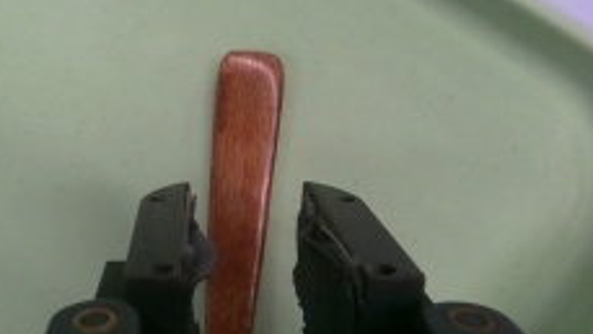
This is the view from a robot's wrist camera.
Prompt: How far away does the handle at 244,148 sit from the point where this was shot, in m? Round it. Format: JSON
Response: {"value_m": 0.14}

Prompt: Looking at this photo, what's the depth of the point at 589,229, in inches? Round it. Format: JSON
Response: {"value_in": 6}

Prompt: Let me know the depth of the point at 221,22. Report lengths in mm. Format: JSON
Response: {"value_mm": 144}

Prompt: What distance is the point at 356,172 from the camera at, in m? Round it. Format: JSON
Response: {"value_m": 0.14}

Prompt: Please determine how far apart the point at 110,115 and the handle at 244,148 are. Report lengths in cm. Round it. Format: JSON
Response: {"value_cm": 4}

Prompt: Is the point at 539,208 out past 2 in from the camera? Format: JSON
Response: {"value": true}

